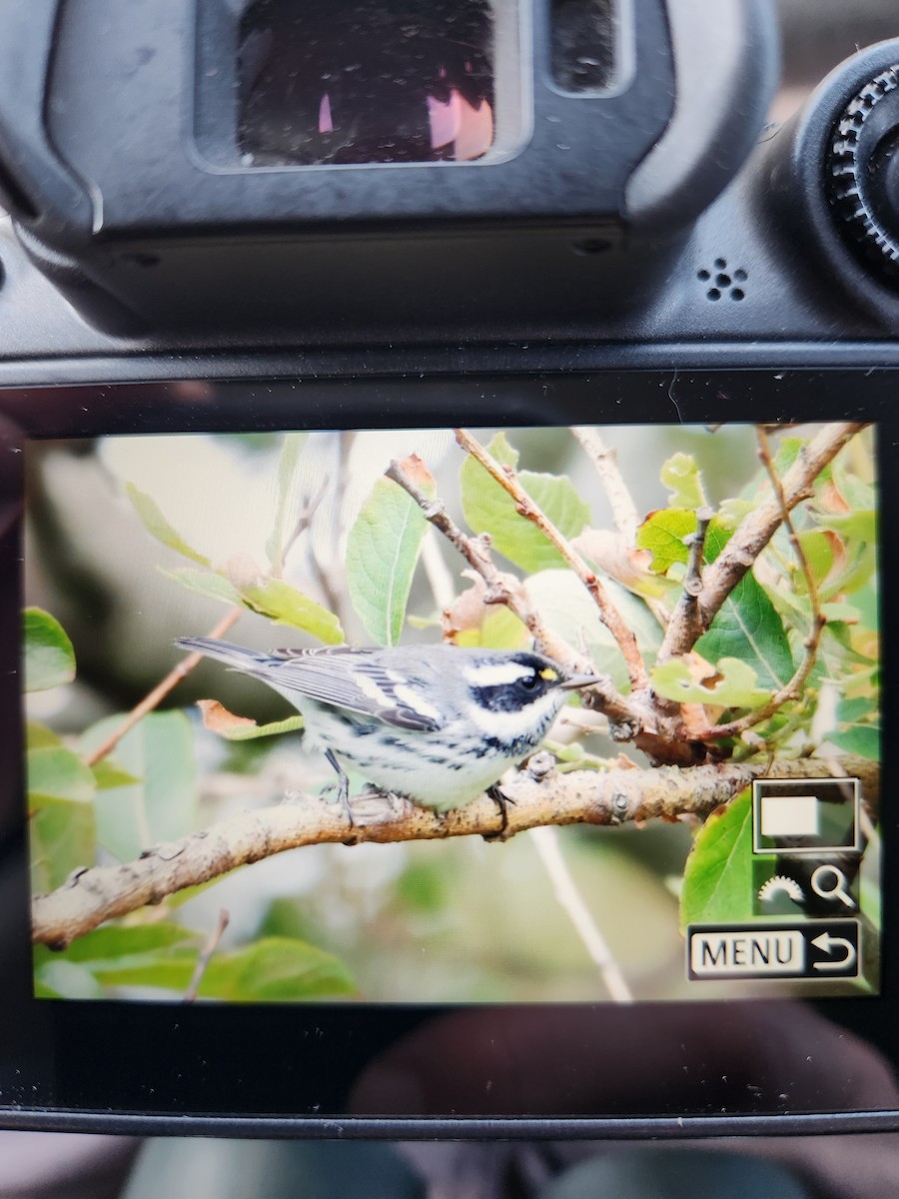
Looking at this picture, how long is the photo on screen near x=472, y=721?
It comes to about 6.3 centimetres.

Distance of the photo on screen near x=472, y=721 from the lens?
Roughly 8.9 centimetres.

